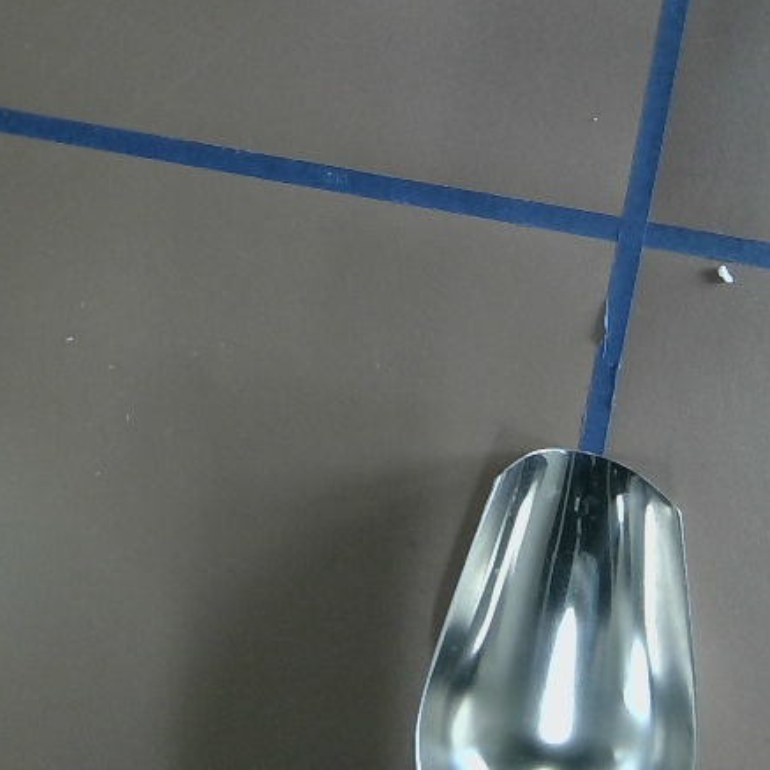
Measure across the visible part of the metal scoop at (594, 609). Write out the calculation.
Physical span ≈ 8.9 cm
Edges: (450, 609), (688, 609)
Apparent span = 688 - 450 = 238 px
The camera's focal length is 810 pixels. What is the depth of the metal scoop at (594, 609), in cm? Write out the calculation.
Depth = focal length * physical span / apparent span = 810 * 8.9 / 238 = 30.3 cm
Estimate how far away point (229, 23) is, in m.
0.332
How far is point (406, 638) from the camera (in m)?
0.323
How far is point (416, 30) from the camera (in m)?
0.328
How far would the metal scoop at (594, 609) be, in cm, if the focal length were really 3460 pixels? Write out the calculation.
Depth = focal length * physical span / apparent span = 3460 * 8.9 / 238 = 129.4 cm
